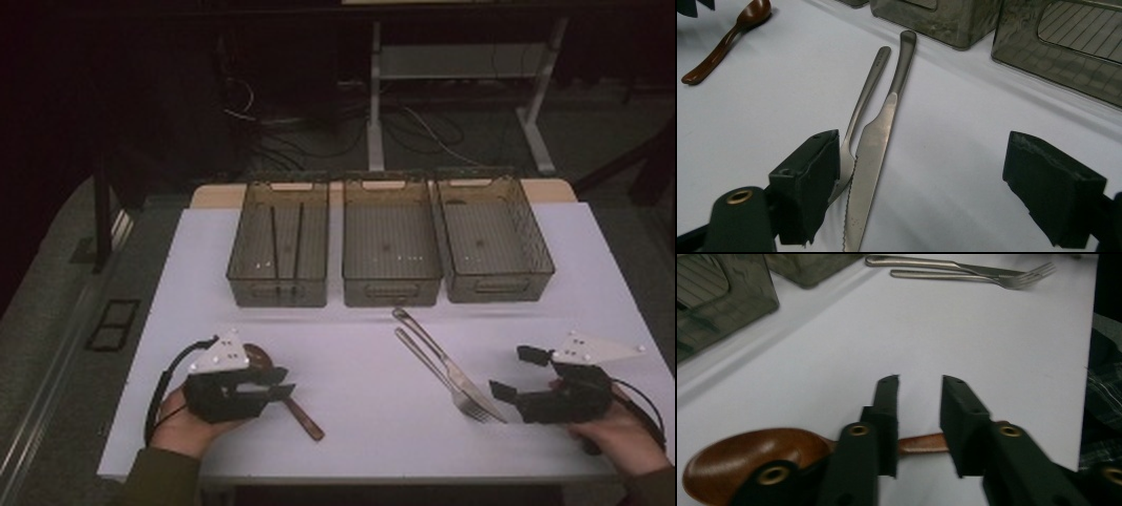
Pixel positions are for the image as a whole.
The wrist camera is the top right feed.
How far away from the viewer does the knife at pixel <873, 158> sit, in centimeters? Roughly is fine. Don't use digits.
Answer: Fifteen centimetres
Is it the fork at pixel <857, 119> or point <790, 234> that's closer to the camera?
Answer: Point <790, 234>
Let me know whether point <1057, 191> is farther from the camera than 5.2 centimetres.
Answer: Yes
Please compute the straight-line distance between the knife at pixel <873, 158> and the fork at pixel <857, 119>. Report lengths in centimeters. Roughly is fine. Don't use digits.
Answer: Four centimetres
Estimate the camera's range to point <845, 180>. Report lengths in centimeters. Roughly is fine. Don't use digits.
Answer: Fourteen centimetres
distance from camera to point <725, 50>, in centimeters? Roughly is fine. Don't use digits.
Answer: Twenty-seven centimetres
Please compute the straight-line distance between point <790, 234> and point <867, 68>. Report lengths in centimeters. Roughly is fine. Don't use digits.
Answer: Eighteen centimetres
